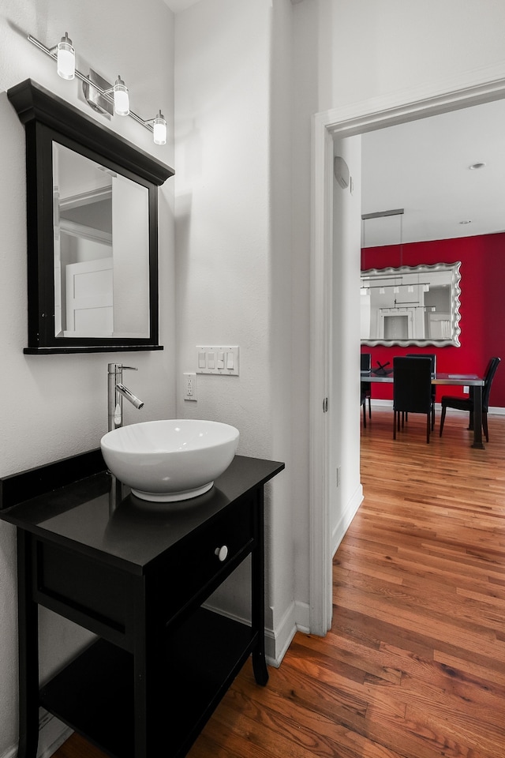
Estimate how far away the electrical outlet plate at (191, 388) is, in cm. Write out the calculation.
Opposite edges: (189, 372), (190, 401)
Actual size ≈ 11.8 cm
Size in pixels = sqrt((190 - 189)^2 + (401 - 372)^2) = 29 px
Focal length ≈ 420 px
Depth = focal length * actual size / size in pixels = 420 * 11.8 / 29 = 170.9 cm
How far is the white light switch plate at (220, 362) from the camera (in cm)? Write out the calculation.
Opposite edges: (196, 361), (239, 361)
Actual size ≈ 16.4 cm
Size in pixels = 239 - 196 = 43 px
Depth = focal length * actual size / size in pixels = 420 * 16.4 / 43 = 160.2 cm
